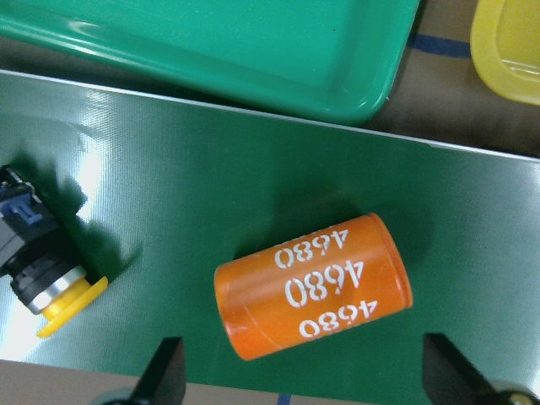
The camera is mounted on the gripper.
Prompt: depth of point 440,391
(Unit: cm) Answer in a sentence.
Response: From the lens, point 440,391 is about 13.1cm away.

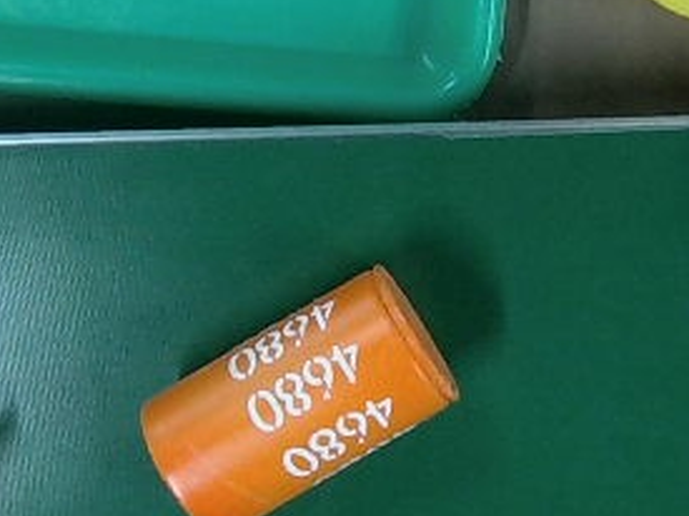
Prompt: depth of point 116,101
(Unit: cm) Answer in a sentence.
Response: From the lens, point 116,101 is about 38.8cm away.

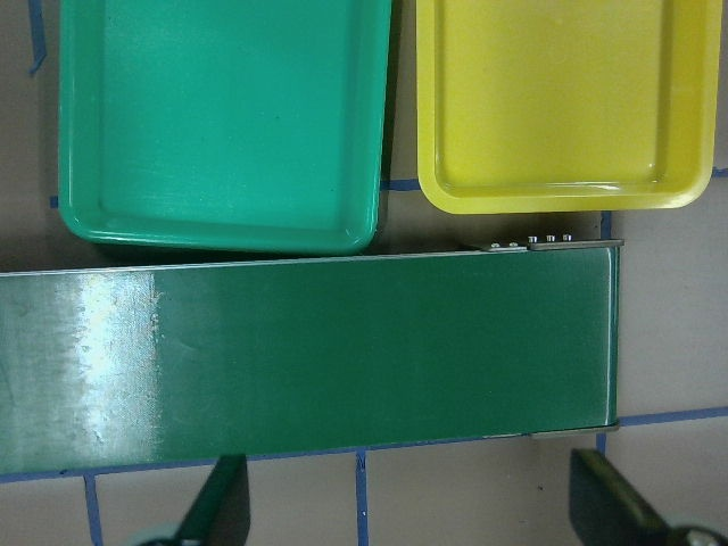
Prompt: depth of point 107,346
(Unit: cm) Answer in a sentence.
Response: From the lens, point 107,346 is about 39.2cm away.

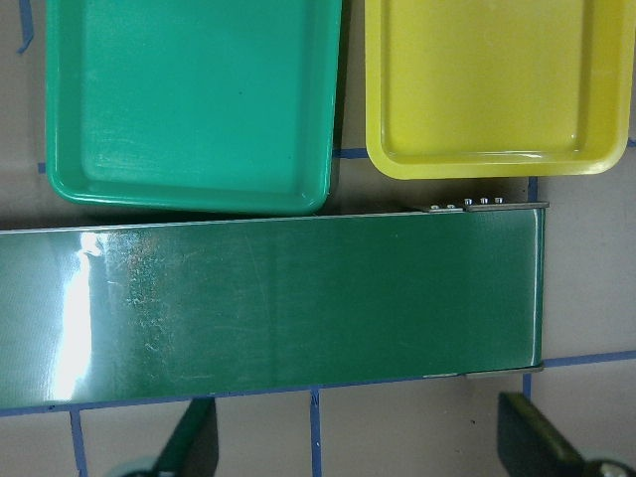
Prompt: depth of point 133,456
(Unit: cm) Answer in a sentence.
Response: From the lens, point 133,456 is about 47.6cm away.

